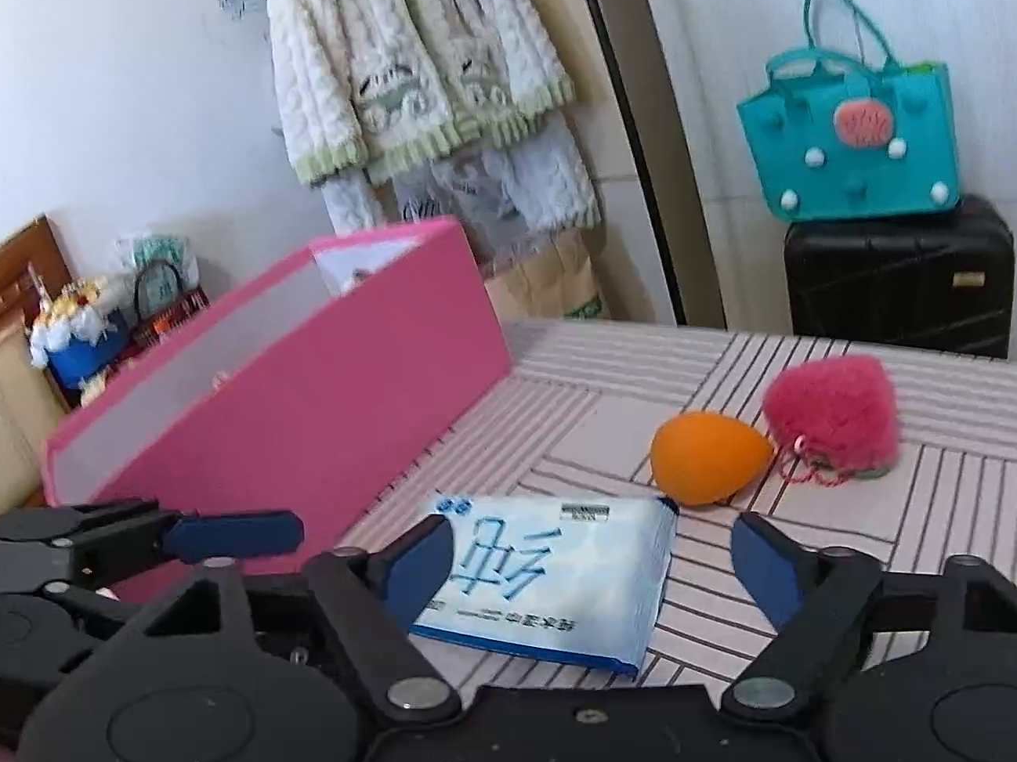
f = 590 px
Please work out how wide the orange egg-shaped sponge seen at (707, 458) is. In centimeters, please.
Roughly 5.4 centimeters
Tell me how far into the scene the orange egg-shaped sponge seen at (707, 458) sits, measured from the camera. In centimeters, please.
Roughly 23.8 centimeters
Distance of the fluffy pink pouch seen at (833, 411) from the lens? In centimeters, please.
Roughly 23.0 centimeters
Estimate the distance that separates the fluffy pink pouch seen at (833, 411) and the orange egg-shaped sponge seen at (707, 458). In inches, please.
Roughly 2.2 inches
